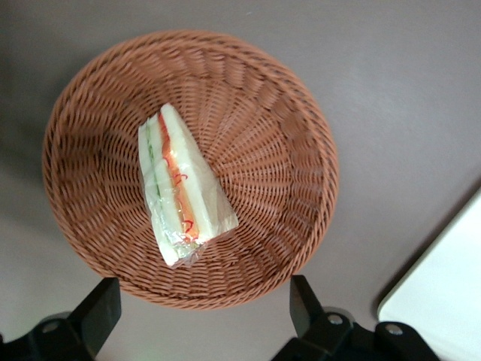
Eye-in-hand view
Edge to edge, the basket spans 285mm.
